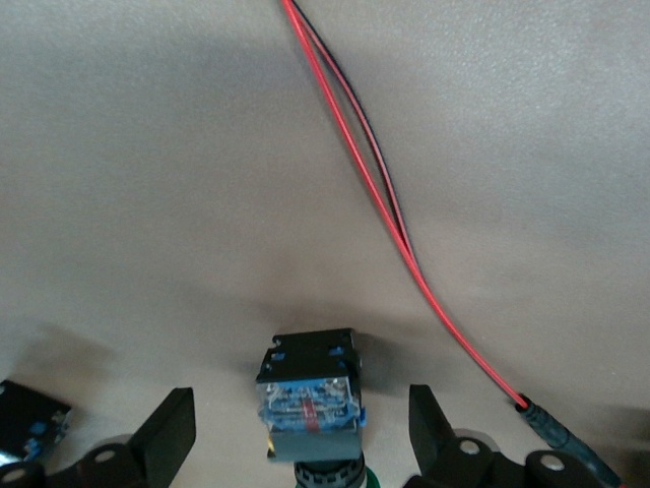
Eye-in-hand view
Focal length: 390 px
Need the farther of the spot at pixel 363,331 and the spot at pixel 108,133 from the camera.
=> The spot at pixel 363,331.
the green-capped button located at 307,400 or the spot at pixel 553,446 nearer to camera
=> The green-capped button located at 307,400.
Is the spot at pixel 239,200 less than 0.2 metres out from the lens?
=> Yes.
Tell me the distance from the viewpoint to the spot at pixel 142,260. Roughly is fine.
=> 0.15 metres.
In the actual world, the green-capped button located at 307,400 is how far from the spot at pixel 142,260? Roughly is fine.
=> 0.08 metres.
